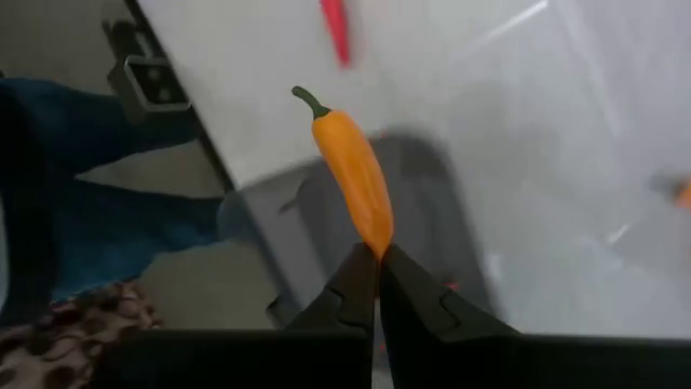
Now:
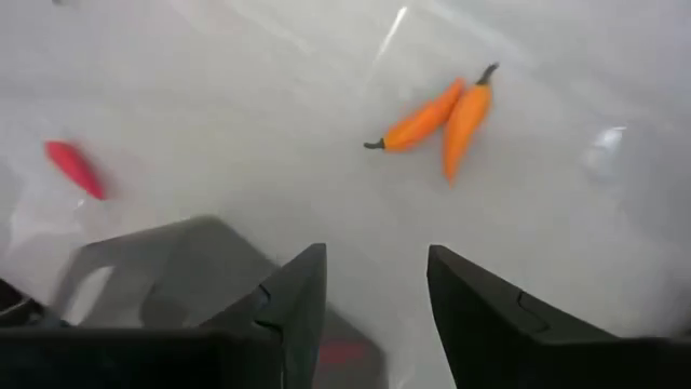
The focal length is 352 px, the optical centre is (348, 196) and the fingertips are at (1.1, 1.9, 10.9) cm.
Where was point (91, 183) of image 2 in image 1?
[343, 38]
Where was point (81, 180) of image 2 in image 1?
[336, 32]
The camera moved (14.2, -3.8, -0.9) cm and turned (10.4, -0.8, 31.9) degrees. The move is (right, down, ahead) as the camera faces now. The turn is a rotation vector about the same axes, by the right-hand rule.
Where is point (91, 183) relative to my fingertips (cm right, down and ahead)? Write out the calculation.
Same point in image 1: (343, 38)
Lens distortion: small
Corrected for the turn = (343, 38) rotated by (-10.4, 0.8, -31.9) degrees = (287, 130)
Disparity in x = 287 - 91 = 196 px
Pixels from centre = 287 - 348 = -61 px
Depth = (focal length * move right - pixels from centre * move ahead) / disparity = (352 * 14.2 - (-61) * (-0.9)) / 196 = (4998.4 - 54.9) / 196 = 4943.5 / 196 = 25.2 cm
Right of the camera: about -18.7 cm
Down from the camera: about -1.0 cm
Offset = (right, down, depth) - fingertips = (-18.7, -1.0, 25.2) - (1.1, 1.9, 10.9) = (-19.8, -2.9, 14.3) cm
If I closed now, would that point be between the fingertips? no
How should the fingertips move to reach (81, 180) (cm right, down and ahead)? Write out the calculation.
Same point in image 1: (336, 32)
Lens distortion: small
Corrected for the turn = (336, 32) rotated by (-10.4, 0.8, -31.9) degrees = (278, 129)
Disparity in x = 278 - 81 = 197 px
Pixels from centre = 278 - 348 = -70 px
Depth = (focal length * move right - pixels from centre * move ahead) / disparity = (352 * 14.2 - (-70) * (-0.9)) / 197 = (4998.4 - 63) / 197 = 4935.4 / 197 = 25.1 cm
Right of the camera: about -19.3 cm
Down from the camera: about -1.2 cm
Offset = (right, down, depth) - fingertips = (-19.3, -1.2, 25.1) - (1.1, 1.9, 10.9) = (-20.4, -3.1, 14.2) cm
If I closed now, would that point be between the fingertips? no
